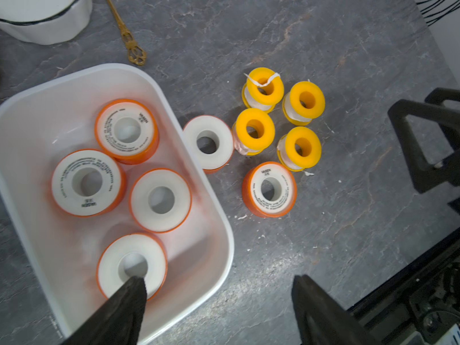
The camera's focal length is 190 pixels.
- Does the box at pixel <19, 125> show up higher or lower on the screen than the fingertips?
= higher
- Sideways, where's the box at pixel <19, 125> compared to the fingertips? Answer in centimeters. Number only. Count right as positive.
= -20
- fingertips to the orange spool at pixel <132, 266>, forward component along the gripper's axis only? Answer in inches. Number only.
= 4
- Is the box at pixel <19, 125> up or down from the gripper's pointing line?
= up
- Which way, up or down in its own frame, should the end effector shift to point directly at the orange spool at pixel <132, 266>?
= down
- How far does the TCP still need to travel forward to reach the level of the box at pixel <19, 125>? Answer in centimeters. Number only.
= 13
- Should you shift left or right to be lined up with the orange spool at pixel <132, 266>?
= left
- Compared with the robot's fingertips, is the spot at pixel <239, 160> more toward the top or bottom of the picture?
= top
